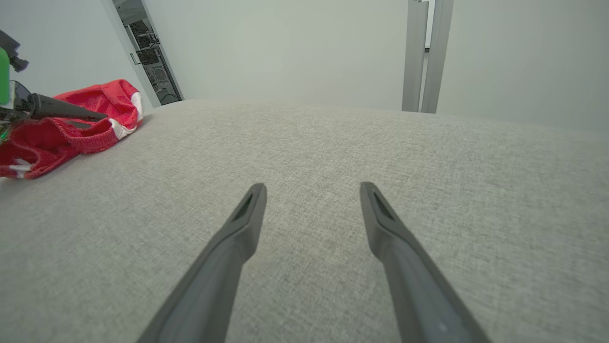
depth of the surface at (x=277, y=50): 68.6 centimetres
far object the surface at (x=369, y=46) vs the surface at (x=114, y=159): the surface at (x=369, y=46)
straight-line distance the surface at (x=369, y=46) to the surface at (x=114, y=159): 53.2 centimetres
